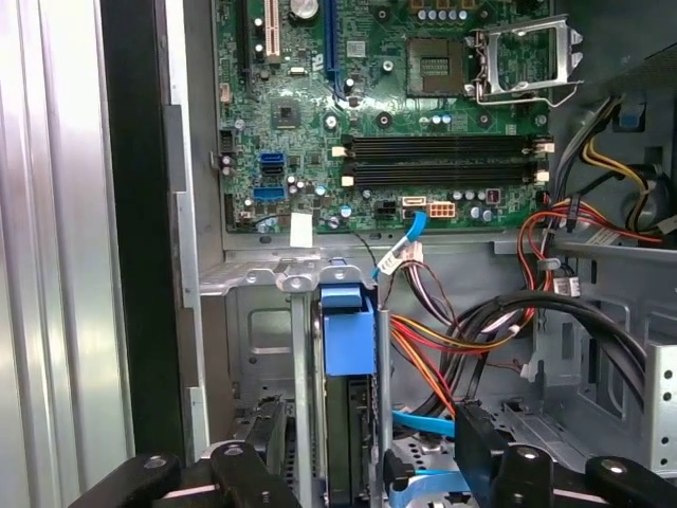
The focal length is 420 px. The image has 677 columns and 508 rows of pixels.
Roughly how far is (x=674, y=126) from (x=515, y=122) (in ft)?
0.44

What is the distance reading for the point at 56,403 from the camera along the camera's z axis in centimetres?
33.3

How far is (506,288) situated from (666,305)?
0.421 ft

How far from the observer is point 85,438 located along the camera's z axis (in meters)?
0.34

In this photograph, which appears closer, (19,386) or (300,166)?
(300,166)

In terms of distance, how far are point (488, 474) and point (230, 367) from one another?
26.2cm

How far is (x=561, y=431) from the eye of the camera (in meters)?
0.31

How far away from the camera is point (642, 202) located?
0.28 m

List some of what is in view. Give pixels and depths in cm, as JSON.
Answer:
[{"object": "disk", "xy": [349, 407], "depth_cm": 18.5}]

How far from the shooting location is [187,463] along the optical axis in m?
0.16

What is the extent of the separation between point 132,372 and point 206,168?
0.16 m

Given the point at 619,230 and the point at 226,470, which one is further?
the point at 619,230

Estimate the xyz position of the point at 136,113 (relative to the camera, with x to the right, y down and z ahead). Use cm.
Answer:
(-7.3, -5.2, 15.0)

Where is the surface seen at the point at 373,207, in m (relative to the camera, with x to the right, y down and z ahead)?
(0.027, -0.038, 0.313)

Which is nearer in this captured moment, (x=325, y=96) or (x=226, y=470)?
(x=226, y=470)

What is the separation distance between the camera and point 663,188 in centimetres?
33.0

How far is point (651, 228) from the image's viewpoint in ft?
1.07

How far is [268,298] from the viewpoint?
333 mm
